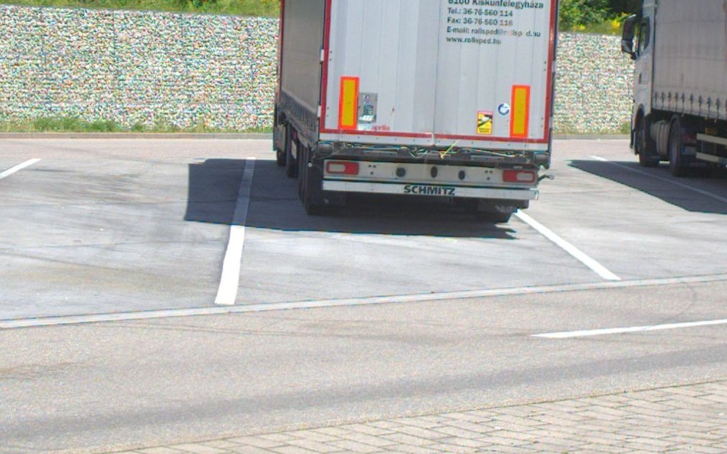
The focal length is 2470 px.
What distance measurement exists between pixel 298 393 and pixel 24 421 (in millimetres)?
1827

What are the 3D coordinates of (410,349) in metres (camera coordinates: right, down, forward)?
(0.29, 0.76, 15.48)

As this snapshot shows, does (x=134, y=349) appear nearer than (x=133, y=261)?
Yes

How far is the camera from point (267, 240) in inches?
995

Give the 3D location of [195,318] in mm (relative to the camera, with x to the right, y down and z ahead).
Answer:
(-1214, 656, 17779)

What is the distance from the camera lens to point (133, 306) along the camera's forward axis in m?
18.6

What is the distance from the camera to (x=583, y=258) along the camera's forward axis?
2466cm

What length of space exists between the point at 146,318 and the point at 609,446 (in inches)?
312

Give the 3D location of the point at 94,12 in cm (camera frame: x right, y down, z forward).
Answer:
(-571, -452, 5219)

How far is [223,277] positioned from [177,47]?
1301 inches

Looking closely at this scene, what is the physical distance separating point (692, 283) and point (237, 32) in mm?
33590

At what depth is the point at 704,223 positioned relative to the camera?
30.5 meters

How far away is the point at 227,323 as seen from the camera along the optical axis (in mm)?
17598

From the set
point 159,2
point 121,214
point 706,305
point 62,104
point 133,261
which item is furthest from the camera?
point 159,2

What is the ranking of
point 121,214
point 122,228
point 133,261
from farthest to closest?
point 121,214, point 122,228, point 133,261

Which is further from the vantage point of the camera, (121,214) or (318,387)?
(121,214)

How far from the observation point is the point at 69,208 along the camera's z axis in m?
28.4

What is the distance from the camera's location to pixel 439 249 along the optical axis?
82.5 feet

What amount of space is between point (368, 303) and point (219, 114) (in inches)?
1378

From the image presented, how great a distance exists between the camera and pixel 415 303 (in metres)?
19.6

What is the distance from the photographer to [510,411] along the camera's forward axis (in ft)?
36.5

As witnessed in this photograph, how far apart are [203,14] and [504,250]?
2971 cm

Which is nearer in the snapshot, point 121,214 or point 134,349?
point 134,349
